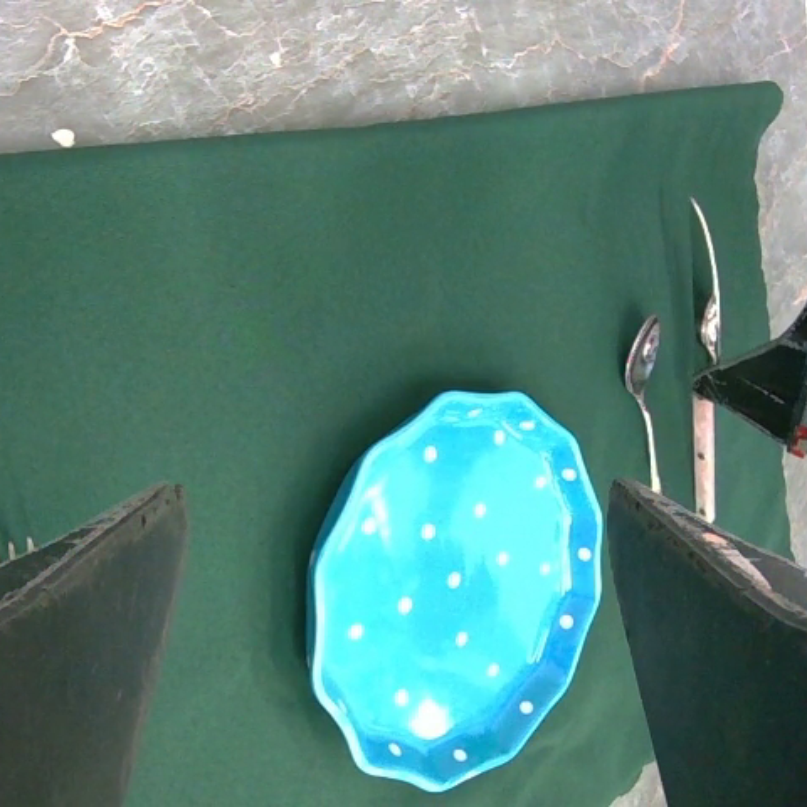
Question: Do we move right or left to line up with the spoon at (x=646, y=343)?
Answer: right

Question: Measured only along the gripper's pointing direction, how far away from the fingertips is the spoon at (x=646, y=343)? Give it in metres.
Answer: about 0.247 meters

